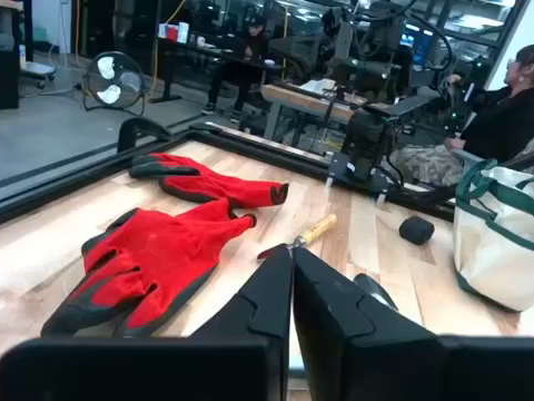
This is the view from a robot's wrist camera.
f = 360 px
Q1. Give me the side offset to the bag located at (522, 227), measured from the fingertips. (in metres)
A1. 0.28 m right

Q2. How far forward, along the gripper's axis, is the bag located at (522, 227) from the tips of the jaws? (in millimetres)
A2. 266 mm

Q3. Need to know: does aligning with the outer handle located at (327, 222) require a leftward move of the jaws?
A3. no

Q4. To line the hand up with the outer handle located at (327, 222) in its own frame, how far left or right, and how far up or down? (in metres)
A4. 0.09 m right, 0.15 m down

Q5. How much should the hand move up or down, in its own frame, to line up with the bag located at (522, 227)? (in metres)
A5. 0.10 m down

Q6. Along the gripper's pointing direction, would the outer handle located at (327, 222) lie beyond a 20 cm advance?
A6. yes

